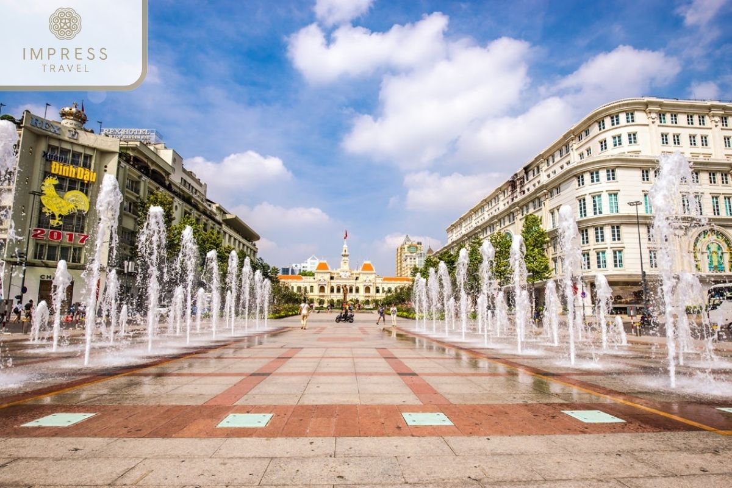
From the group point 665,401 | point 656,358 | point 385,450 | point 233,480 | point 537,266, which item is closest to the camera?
point 233,480

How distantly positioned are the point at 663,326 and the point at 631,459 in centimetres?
3394

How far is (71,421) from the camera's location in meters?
5.56

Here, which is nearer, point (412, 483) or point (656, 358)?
point (412, 483)

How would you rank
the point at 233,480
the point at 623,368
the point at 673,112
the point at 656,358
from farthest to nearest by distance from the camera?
the point at 673,112 > the point at 656,358 > the point at 623,368 > the point at 233,480

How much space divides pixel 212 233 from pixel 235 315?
11502 mm

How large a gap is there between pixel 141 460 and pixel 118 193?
12828 mm

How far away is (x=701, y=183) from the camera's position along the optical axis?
4756cm

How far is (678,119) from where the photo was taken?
160 feet

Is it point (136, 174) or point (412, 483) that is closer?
point (412, 483)

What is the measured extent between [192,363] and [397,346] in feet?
26.9

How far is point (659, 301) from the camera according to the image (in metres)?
44.6

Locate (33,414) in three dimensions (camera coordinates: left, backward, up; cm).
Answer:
(486, -593, -250)

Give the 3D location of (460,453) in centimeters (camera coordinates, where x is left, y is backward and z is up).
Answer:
(-104, -447, -231)

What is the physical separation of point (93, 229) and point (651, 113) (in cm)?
6351

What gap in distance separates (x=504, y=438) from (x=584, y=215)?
4916 centimetres

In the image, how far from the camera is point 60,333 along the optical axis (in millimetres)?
23031

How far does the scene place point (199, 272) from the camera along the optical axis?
2158 inches

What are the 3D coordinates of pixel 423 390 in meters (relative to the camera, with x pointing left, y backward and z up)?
(-1.10, -7.80, -2.83)

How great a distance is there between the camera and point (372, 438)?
4980 mm

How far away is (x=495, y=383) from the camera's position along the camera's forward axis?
8492 millimetres

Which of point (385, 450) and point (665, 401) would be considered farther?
point (665, 401)

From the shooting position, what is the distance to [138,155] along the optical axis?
160 feet
